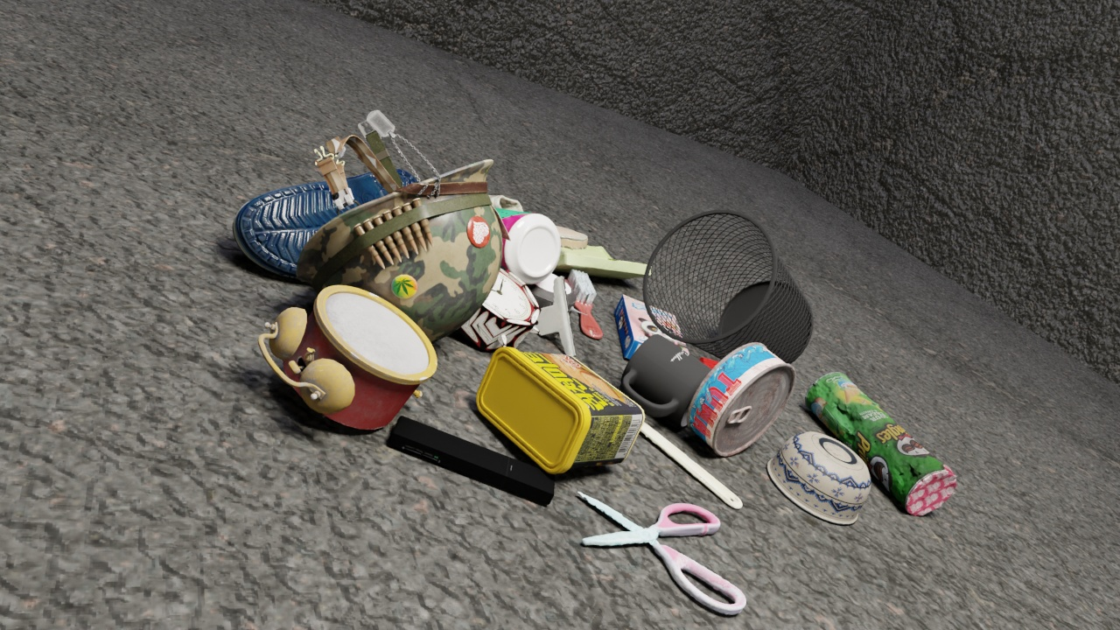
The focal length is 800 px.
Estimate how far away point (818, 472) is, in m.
0.89
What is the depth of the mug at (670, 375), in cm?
93.1
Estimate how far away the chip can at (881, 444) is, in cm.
106.1
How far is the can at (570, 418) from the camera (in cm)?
77.6
